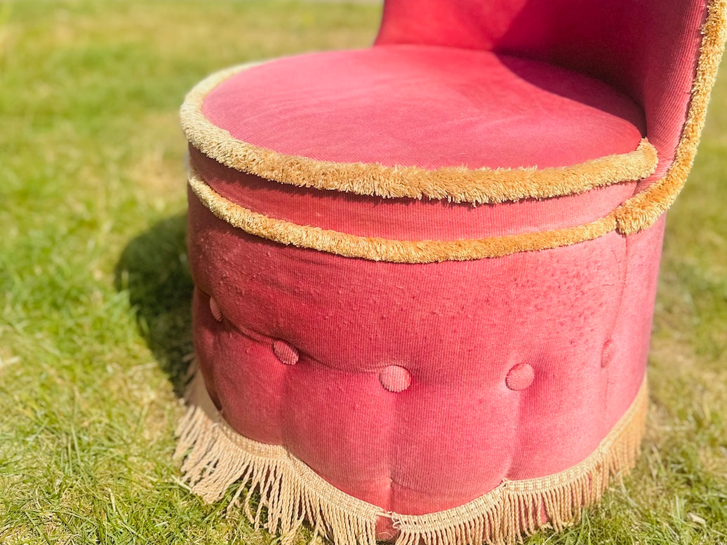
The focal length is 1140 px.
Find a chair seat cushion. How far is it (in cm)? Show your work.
Position in the image: (415, 143)
Edges: (189, 136), (654, 153)
Apparent size = √((654 − 189)² + (153 − 136)²) = 465 px
Physical size ≈ 38.6 cm
Distance from the camera = focal length × physical size ÷ apparent size = 1140 × 38.6 ÷ 465 = 94.6 cm
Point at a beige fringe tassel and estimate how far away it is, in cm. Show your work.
Position in the image: (357, 517)
Edges: (185, 480), (596, 500)
Apparent size = √((596 − 185)² + (500 − 480)²) = 411 px
Physical size ≈ 35.9 cm
Distance from the camera = focal length × physical size ÷ apparent size = 1140 × 35.9 ÷ 411 = 99.6 cm
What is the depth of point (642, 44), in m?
1.050
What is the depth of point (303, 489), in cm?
98.8
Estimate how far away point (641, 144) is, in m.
0.991
